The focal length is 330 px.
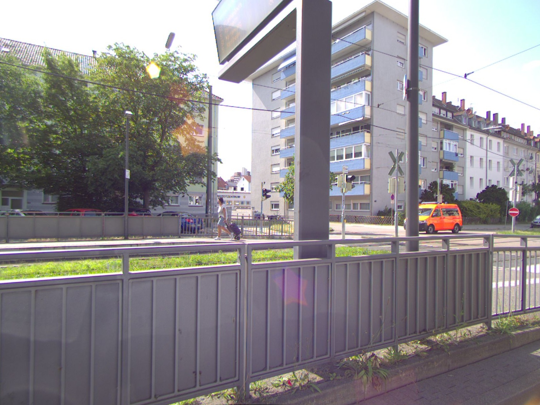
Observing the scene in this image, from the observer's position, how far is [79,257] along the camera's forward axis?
30.2 ft

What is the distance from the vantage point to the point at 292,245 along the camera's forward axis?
12917 mm

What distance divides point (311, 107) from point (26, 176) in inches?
852

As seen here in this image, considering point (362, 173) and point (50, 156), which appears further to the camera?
point (362, 173)

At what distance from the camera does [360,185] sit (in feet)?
120

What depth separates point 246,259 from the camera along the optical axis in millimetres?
9182

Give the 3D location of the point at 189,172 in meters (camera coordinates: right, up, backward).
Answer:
(-5.83, 2.07, -23.70)

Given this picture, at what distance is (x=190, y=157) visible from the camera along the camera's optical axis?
67.3ft

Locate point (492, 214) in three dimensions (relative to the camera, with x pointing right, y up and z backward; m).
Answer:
(29.10, -1.53, -45.00)

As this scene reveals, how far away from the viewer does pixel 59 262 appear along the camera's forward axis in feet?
26.2

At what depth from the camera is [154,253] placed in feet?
33.5

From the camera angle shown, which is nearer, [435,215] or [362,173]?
[435,215]

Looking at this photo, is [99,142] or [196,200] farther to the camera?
[196,200]

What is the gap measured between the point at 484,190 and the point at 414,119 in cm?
5240

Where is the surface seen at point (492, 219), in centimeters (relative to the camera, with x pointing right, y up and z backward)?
(2907, -219, -4501)

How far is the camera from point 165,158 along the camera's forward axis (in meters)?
22.1

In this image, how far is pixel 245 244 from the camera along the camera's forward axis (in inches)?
480

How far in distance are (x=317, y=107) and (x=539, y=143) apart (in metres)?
94.2

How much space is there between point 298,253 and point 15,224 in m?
9.34

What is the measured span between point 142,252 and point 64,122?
54.7 ft

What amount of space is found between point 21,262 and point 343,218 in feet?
111

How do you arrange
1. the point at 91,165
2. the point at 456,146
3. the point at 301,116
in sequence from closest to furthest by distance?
the point at 301,116 < the point at 91,165 < the point at 456,146

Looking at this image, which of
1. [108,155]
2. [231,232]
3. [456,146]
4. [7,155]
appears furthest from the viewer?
[456,146]
